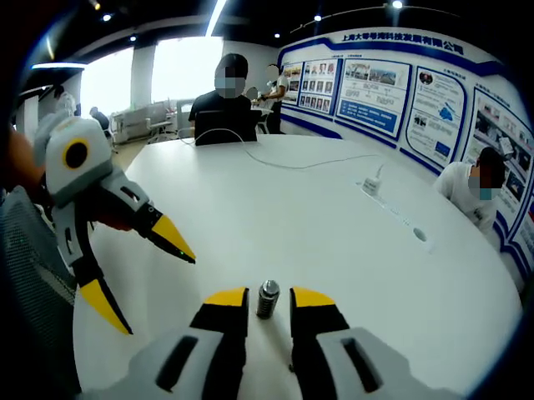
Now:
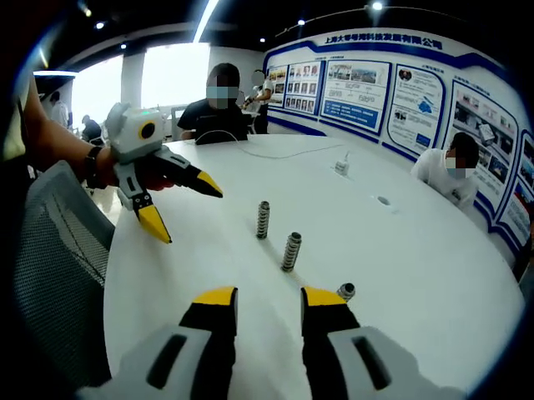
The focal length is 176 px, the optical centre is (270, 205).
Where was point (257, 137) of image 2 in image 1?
[268, 138]
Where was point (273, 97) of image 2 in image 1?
[287, 94]
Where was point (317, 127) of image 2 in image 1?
[332, 128]
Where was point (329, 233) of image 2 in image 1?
[361, 302]
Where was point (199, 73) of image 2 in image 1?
[210, 67]
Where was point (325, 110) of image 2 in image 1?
[341, 110]
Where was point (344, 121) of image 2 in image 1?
[360, 123]
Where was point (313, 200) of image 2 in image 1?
[341, 241]
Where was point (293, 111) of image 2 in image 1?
[307, 109]
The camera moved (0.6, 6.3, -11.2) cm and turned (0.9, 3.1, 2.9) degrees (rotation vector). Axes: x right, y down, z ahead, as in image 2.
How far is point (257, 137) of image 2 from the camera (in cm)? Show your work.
Match in image 1: (268, 138)
Lens distortion: small
Corrected for the turn = (268, 138) rotated by (-0.9, -3.1, -2.9) degrees = (255, 141)
Parallax in y = 141 - 137 = 4 px, too small to triangulate
Estimated depth ≈ 79.3 cm
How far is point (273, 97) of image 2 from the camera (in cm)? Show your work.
Match in image 1: (287, 94)
Lens distortion: too large to triangulate
Estimated depth ≈ 386.1 cm
